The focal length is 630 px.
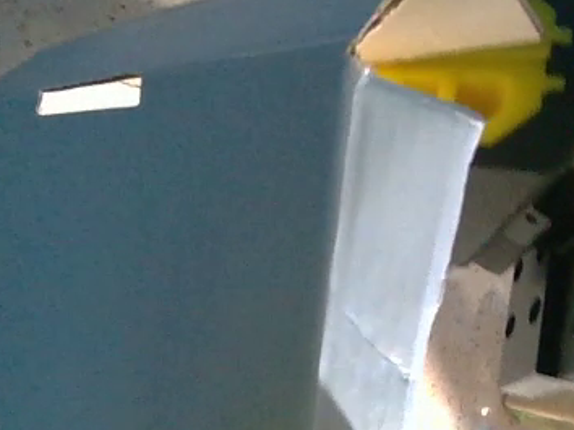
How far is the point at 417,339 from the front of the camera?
3.57 inches

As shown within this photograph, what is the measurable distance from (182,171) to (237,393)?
37mm

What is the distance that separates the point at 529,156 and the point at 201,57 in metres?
0.061

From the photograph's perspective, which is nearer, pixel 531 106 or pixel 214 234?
pixel 214 234

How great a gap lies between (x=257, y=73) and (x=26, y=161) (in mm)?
75

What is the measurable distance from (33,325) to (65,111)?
0.154 ft

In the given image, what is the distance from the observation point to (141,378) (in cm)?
10.5

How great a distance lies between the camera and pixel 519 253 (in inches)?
5.99

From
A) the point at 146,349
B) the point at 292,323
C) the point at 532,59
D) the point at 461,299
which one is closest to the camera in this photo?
the point at 292,323

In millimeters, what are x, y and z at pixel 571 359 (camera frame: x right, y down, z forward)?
(60, 31, 133)

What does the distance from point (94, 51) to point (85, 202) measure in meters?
0.040

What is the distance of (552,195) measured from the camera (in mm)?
132

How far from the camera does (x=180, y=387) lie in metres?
0.098

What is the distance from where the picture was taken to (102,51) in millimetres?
142

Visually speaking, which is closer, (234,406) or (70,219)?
(234,406)

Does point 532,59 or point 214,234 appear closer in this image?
point 214,234

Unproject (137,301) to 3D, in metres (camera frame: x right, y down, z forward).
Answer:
(-0.026, 0.015, 0.108)

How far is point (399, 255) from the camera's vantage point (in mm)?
88

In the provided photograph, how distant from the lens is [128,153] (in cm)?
11.4

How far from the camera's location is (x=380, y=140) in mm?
84

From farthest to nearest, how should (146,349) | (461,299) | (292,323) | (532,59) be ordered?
(461,299) > (532,59) > (146,349) > (292,323)

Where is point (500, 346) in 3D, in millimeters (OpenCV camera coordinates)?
(143, 89, 422)
